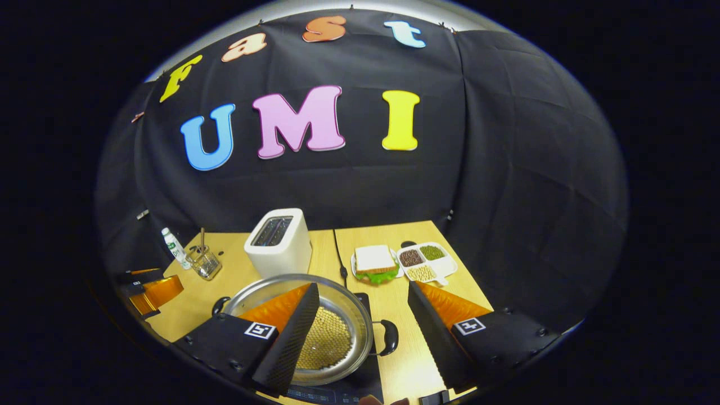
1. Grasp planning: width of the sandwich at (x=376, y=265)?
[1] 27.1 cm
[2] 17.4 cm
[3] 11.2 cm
3
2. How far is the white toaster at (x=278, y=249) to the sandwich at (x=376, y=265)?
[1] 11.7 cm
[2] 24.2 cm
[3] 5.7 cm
2
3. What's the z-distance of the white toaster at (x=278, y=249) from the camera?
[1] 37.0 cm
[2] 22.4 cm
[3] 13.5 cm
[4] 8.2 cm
1
